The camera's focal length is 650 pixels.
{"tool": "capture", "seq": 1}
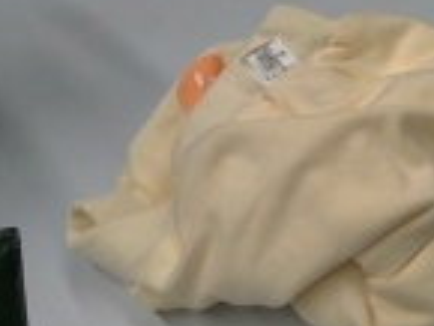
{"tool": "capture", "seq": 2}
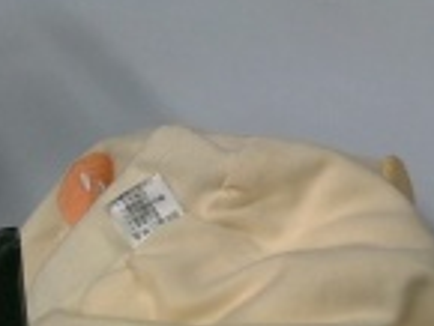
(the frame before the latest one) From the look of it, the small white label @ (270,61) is 253 mm from the camera.
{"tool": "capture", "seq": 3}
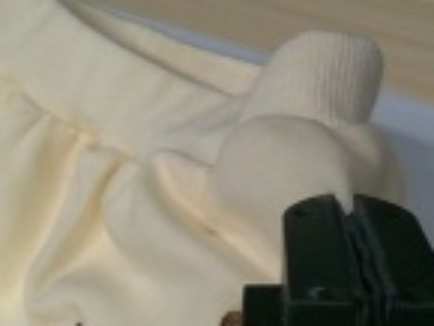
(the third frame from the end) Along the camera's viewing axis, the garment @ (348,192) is 202 mm out.
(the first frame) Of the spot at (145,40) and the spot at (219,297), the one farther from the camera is the spot at (145,40).
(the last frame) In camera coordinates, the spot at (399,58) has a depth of 316 mm.
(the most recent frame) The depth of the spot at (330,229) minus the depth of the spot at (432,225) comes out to -147 mm.
